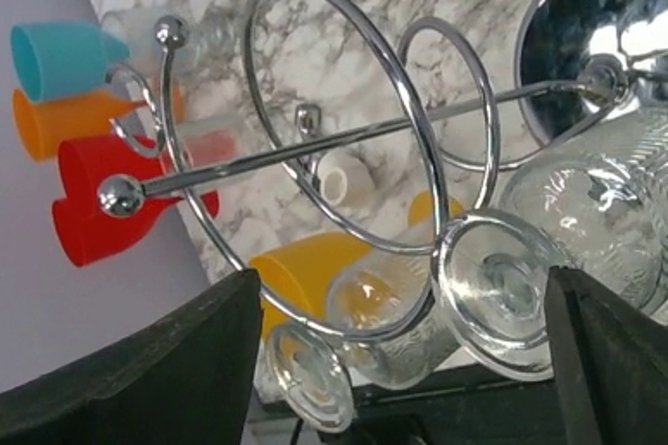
fingers to the yellow cup seen at <299, 271> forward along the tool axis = 16 cm
side shift to align with the yellow cup seen at <299, 271> = 8 cm to the left
